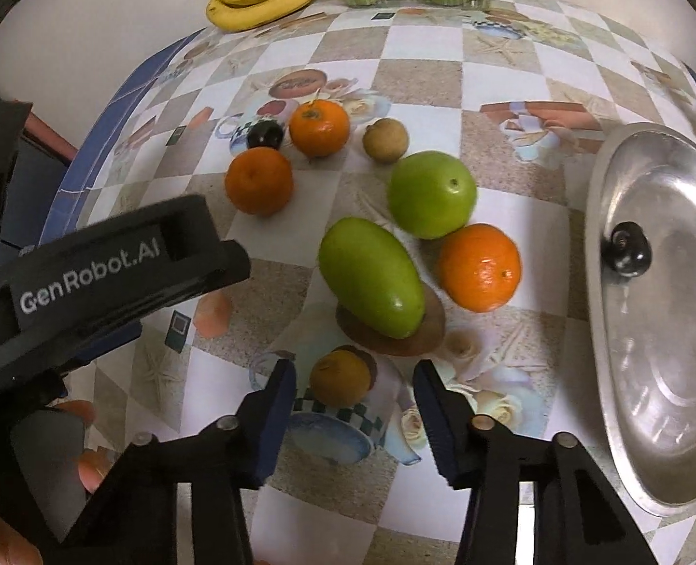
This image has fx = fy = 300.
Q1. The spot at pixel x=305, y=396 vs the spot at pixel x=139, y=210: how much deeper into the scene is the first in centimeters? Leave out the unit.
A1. 8.7

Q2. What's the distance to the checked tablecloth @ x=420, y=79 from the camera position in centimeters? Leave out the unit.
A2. 17.5

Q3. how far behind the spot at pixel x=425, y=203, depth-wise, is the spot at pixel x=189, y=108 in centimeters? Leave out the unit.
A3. 14.2

